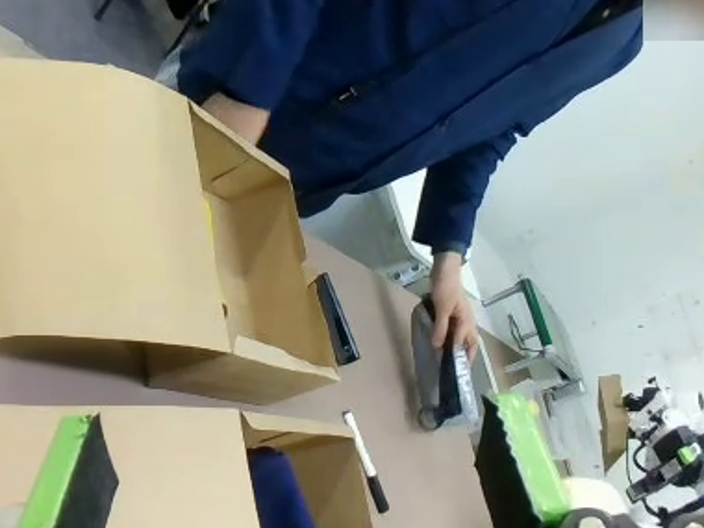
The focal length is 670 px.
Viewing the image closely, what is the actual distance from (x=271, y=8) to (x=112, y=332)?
41.8 cm

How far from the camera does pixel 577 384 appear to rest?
2.766m

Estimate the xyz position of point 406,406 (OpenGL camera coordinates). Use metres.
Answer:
(0.084, -0.215, -1.001)

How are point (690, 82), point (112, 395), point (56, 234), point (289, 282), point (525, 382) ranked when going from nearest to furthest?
point (56, 234) < point (112, 395) < point (289, 282) < point (525, 382) < point (690, 82)

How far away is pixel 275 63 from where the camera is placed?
0.693 metres

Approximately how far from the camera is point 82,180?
17.08 inches

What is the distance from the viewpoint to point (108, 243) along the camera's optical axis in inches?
16.87

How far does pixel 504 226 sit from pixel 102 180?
3.472 meters

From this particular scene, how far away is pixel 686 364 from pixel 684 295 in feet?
1.212

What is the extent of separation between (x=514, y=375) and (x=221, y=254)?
1.665m

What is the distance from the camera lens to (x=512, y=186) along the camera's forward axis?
138.11 inches

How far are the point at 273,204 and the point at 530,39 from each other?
39.1 centimetres

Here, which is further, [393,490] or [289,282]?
[393,490]

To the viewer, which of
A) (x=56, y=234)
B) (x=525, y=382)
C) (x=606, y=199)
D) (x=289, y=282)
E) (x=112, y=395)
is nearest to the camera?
(x=56, y=234)

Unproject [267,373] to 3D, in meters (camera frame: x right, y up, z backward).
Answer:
(-0.069, -0.091, -0.547)

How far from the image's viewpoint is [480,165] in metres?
1.038

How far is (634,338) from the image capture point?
3318 mm

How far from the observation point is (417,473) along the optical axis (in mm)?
943

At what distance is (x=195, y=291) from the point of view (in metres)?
0.473

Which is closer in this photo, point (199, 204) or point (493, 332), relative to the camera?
point (199, 204)

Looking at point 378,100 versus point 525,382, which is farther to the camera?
point 525,382

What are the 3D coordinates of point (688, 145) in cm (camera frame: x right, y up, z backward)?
(185.5, 62.4, -333.9)

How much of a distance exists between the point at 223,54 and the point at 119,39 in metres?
1.635
